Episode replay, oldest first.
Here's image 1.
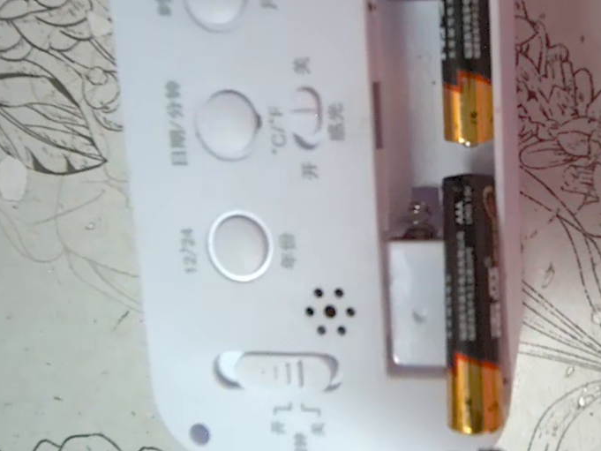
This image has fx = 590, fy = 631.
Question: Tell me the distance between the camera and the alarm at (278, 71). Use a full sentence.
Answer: The alarm at (278, 71) is at a depth of 114 mm.

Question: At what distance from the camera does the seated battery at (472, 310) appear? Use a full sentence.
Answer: The seated battery at (472, 310) appears at a camera distance of 110 mm.

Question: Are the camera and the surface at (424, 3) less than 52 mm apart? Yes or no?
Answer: No

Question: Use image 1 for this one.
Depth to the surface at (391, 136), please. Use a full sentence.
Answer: The depth of the surface at (391, 136) is 114 mm.

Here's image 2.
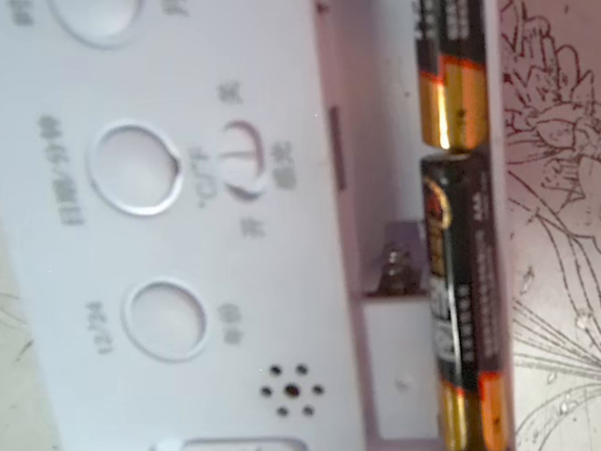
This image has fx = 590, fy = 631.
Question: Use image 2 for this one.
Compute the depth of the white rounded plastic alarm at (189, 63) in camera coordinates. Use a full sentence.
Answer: The distance from the camera to the white rounded plastic alarm at (189, 63) is 85 mm.

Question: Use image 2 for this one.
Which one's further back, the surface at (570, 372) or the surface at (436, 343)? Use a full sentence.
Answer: Out of the surface at (570, 372) and the surface at (436, 343), the one further from the camera is the surface at (570, 372).

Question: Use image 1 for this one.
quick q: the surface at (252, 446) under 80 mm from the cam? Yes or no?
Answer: No

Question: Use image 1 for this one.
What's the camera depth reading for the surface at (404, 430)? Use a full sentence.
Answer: Relative to the camera, the surface at (404, 430) sits at a depth of 121 mm.

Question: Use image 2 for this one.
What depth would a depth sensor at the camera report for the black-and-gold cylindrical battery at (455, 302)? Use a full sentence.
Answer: The depth of the black-and-gold cylindrical battery at (455, 302) is 86 mm.

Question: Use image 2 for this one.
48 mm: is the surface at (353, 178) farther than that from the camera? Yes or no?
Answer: Yes

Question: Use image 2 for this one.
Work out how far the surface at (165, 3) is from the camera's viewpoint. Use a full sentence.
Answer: The camera depth at the surface at (165, 3) is 83 mm.

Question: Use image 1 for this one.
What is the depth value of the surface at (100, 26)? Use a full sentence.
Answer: Measured from the camera, the surface at (100, 26) is 181 mm away.

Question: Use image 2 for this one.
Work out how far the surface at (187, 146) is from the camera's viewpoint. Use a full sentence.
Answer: The distance between the lens and the surface at (187, 146) is 90 mm.

